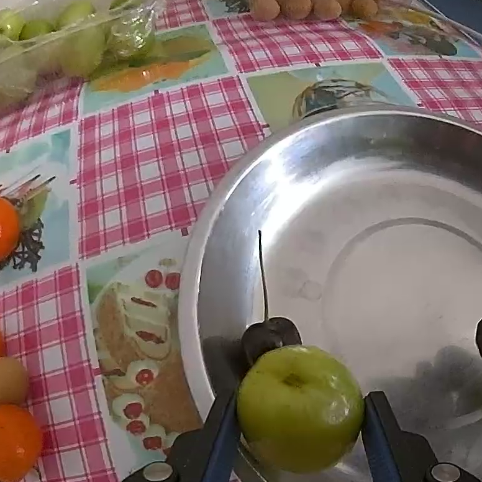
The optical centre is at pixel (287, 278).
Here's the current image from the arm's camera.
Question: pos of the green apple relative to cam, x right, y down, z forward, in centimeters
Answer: (0.1, 2.9, 9.7)

